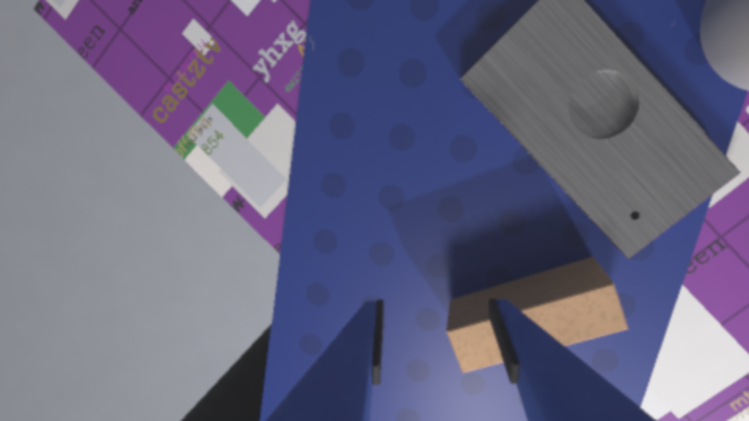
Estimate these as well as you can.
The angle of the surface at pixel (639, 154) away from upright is 90°.
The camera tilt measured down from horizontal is 73°.
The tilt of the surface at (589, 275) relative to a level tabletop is 90°.
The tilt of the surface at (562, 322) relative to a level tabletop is 0°.
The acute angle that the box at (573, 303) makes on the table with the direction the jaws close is 21°.
